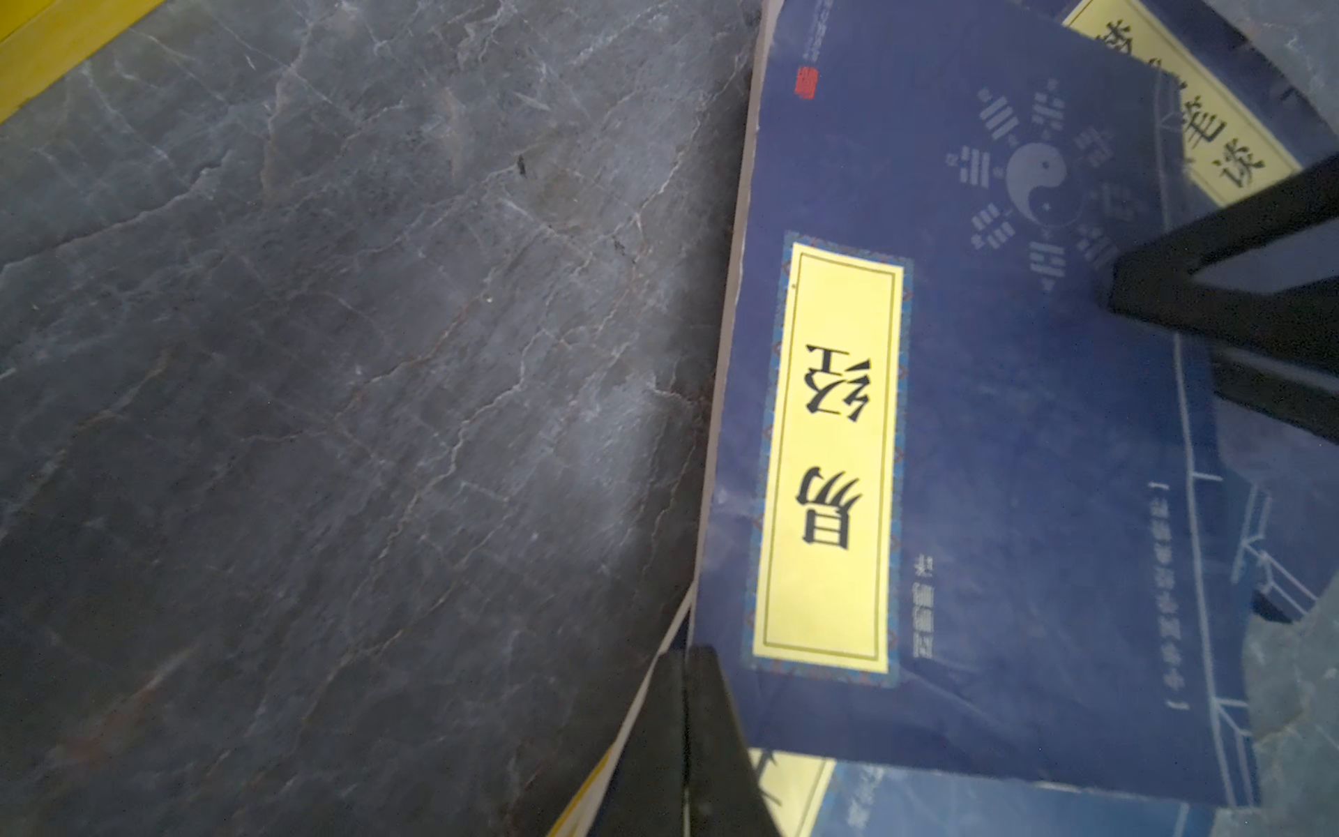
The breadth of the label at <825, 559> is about 31 mm.
